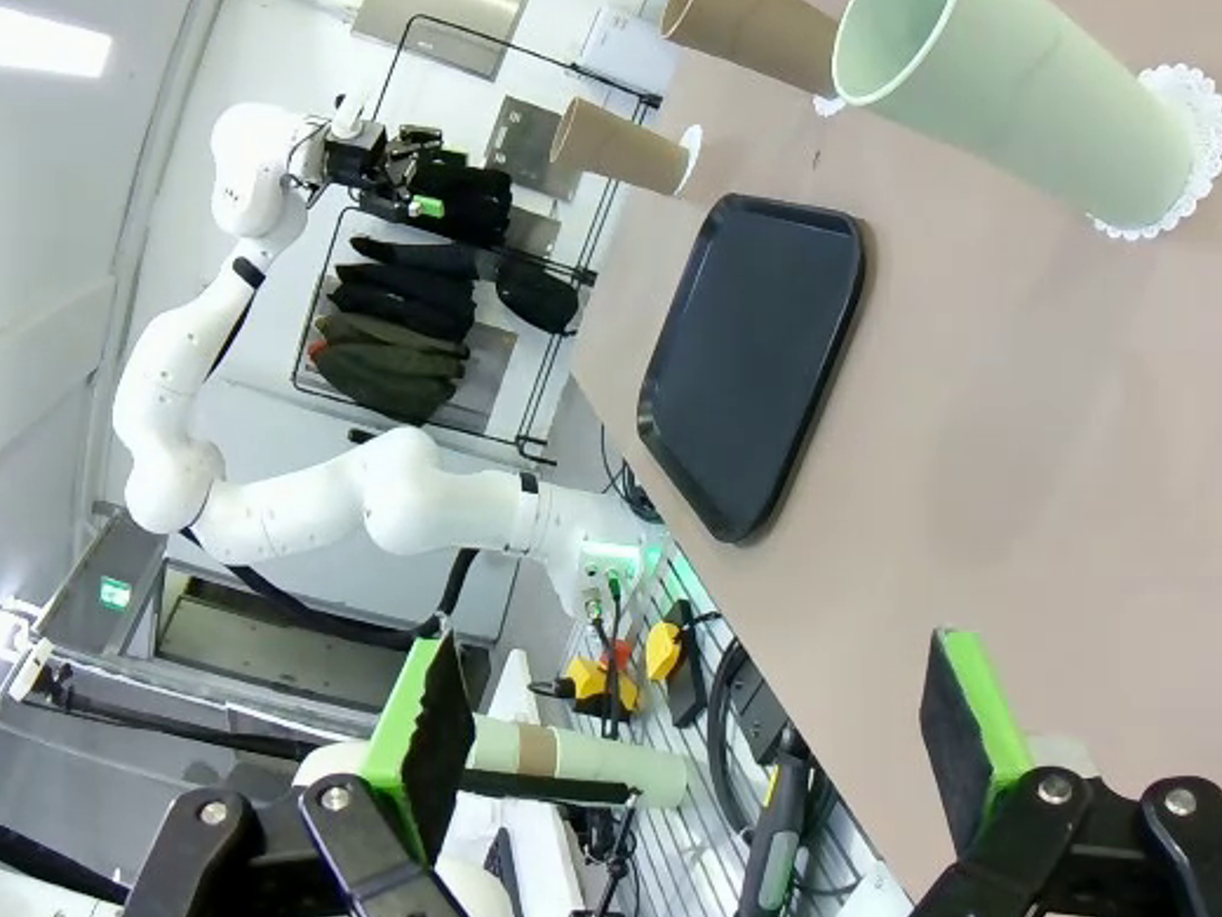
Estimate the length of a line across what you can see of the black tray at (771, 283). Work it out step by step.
Real size ≈ 26.2 cm
Opposite edges: (691, 501), (801, 208)
Size in the image = √((801 − 691)² + (501 − 208)²) = 313 px
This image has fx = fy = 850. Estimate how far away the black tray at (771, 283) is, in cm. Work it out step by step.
Distance = focal length × real size / size in the image = 850 × 26.2 / 313 = 71.2 cm
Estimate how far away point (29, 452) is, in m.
3.032
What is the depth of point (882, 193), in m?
0.586
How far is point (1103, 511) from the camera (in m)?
0.343
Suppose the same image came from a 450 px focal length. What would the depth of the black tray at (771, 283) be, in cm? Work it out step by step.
Distance = focal length × real size / size in the image = 450 × 26.2 / 313 = 37.7 cm
